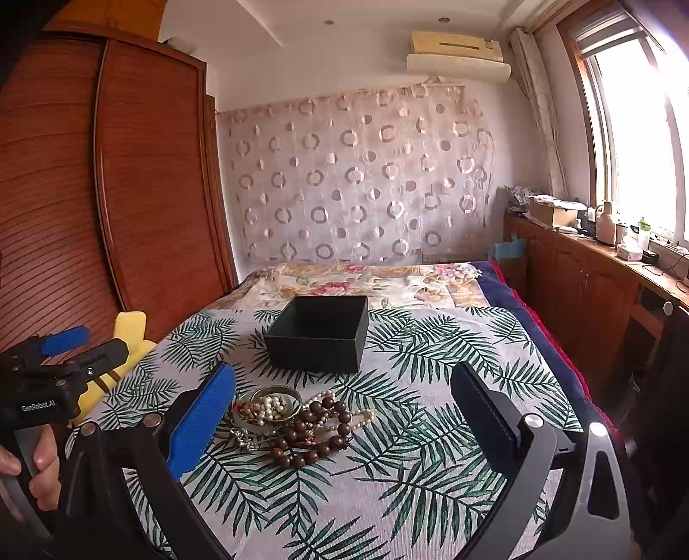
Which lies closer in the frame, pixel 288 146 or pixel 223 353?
pixel 223 353

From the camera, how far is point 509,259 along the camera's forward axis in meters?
1.61

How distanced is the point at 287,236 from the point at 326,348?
6.865 ft

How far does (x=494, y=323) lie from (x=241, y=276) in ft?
8.05

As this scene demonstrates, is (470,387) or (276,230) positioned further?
(276,230)

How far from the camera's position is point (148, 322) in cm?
87.4

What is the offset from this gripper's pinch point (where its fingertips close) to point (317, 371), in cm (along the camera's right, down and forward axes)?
(-3.7, 7.6, 22.5)

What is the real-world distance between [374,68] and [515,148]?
1362mm

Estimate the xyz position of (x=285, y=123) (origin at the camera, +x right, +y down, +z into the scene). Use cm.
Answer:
(-48.9, -141.5, 190.1)

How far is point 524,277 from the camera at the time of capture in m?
1.60

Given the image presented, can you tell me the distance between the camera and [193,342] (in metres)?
0.44

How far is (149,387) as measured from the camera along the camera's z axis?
322mm

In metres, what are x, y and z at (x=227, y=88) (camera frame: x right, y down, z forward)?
(-1.102, -1.926, 1.798)

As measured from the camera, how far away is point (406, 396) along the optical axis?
0.957ft

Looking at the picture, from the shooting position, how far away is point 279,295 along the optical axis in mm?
1311

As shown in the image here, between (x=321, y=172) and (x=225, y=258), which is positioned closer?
(x=225, y=258)

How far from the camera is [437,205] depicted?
6.556 ft

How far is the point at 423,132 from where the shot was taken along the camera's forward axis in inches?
70.14

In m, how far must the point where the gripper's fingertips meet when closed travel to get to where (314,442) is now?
0.17

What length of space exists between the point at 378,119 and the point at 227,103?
4.686ft

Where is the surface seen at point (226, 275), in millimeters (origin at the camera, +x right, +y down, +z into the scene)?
(-706, -87, 1495)

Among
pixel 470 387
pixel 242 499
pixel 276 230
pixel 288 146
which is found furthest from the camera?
pixel 276 230

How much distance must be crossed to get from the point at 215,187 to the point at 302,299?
126.1 centimetres

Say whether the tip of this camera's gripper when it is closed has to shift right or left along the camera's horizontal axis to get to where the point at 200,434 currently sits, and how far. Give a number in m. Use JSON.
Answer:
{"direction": "left", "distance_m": 0.053}

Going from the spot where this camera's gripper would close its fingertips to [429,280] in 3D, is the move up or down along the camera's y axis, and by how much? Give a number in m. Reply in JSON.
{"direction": "up", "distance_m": 0.089}

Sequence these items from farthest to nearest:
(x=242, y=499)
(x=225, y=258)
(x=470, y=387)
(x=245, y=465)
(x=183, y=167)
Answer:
(x=225, y=258)
(x=183, y=167)
(x=245, y=465)
(x=242, y=499)
(x=470, y=387)

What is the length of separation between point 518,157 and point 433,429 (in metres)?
2.40
